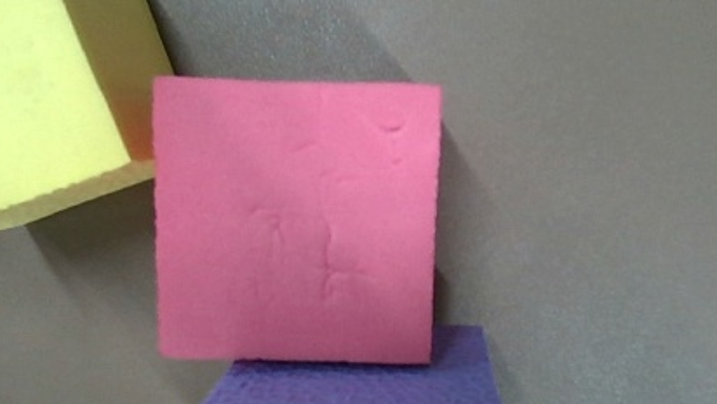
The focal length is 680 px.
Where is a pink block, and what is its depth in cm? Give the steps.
Position in the image: (294, 194)
Endpoints: (157, 217), (434, 224)
Apparent size = √((434 - 157)² + (224 - 217)²) = 277 px
Actual size ≈ 5.8 cm
Distance from the camera = focal length × actual size / apparent size = 680 × 5.8 / 277 = 14.2 cm
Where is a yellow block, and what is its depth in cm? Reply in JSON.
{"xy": [0, 54], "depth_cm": 13.6}
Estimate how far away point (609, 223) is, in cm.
20.1
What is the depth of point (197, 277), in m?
0.142
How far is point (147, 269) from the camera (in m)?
0.203
